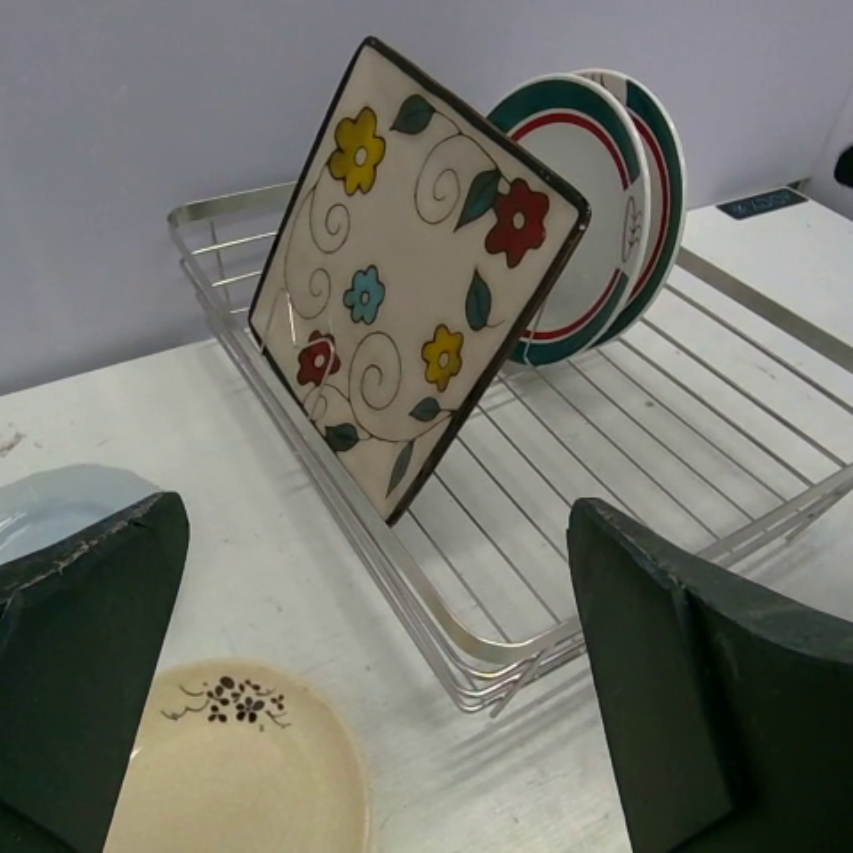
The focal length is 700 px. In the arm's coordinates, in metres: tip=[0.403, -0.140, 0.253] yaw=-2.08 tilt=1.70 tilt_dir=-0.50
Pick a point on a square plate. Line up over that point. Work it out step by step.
Square plate: at (425, 239)
Spot straight below the gripper: (375, 851)
Offset right in the picture ≈ 0.019 m
Offset up in the picture ≈ 0.251 m
Picture right, in the arm's axes = (cos(yaw), sin(yaw)) = (cos(-2.08), sin(-2.08)) = (-0.487, -0.873)
Picture up, in the arm's axes = (-sin(yaw), cos(yaw)) = (0.873, -0.487)
Move = offset right × picture right + offset up × picture up = 0.019 × (-0.487, -0.873) + 0.251 × (0.873, -0.487) = (0.210, -0.139) m
Goal = tip + move = (0.403, -0.140) + (0.210, -0.139) = (0.613, -0.279) m
Length of the move = √(0.210² + (-0.139)²) = 0.252 m
Lined up to begin with (within 0.02 m)? 0.252 ≥ 0.02, so no
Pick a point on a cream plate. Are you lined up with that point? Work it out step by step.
Cream plate: at (244, 759)
Spot straight below the gripper: (375, 851)
Offset right in the picture ≈ -0.065 m
Offset up in the picture ≈ 0.038 m
Picture right, in the arm's axes = (cos(yaw), sin(yaw)) = (cos(-2.08), sin(-2.08)) = (-0.487, -0.873)
Picture up, in the arm's axes = (-sin(yaw), cos(yaw)) = (0.873, -0.487)
Move = offset right × picture right + offset up × picture up = -0.065 × (-0.487, -0.873) + 0.038 × (0.873, -0.487) = (0.065, 0.038) m
Goal = tip + move = (0.403, -0.140) + (0.065, 0.038) = (0.468, -0.102) m
Length of the move = √(0.065² + 0.038²) = 0.075 m
Lined up (within 0.02 m)? 0.075 ≥ 0.02, so no
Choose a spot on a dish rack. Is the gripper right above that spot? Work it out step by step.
Dish rack: at (725, 422)
Spot straight below the gripper: (375, 851)
Offset right in the picture ≈ 0.251 m
Offset up in the picture ≈ 0.285 m
Picture right, in the arm's axes = (cos(yaw), sin(yaw)) = (cos(-2.08), sin(-2.08)) = (-0.487, -0.873)
Picture up, in the arm's axes = (-sin(yaw), cos(yaw)) = (0.873, -0.487)
Move = offset right × picture right + offset up × picture up = 0.251 × (-0.487, -0.873) + 0.285 × (0.873, -0.487) = (0.127, -0.358) m
Goal = tip + move = (0.403, -0.140) + (0.127, -0.358) = (0.530, -0.498) m
Length of the move = √(0.127² + (-0.358)²) = 0.380 m
Lined up (within 0.02 m)? 0.380 ≥ 0.02, so no
